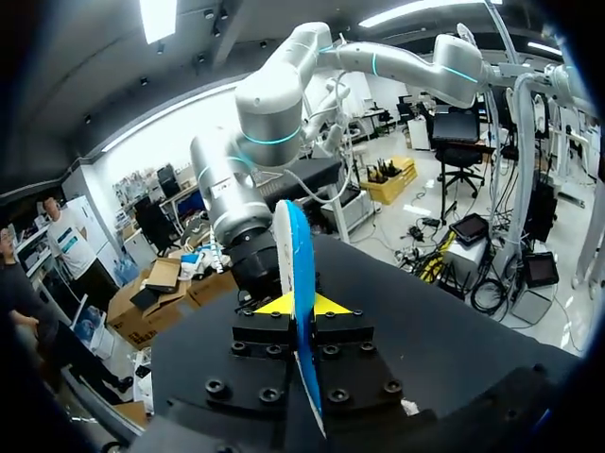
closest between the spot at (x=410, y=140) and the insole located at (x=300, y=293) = the insole located at (x=300, y=293)
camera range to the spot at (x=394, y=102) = 540 cm
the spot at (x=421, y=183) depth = 229 cm
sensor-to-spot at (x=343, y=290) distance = 41 cm
